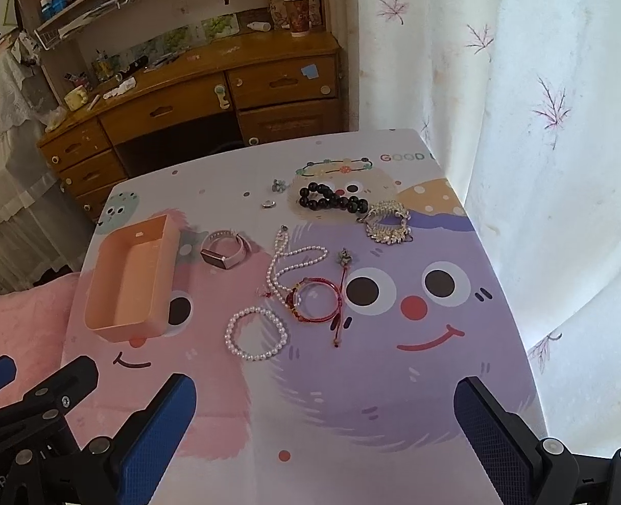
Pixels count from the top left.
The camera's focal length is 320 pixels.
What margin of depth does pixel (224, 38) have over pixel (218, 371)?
The range offset of pixel (224, 38) beyond pixel (218, 371) is 78.2 centimetres.
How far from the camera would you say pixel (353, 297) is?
Relative to the camera, pixel (353, 297) sits at a depth of 38.7 centimetres.
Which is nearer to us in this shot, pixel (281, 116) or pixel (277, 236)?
For pixel (281, 116) versus pixel (277, 236), closer to the camera is pixel (277, 236).
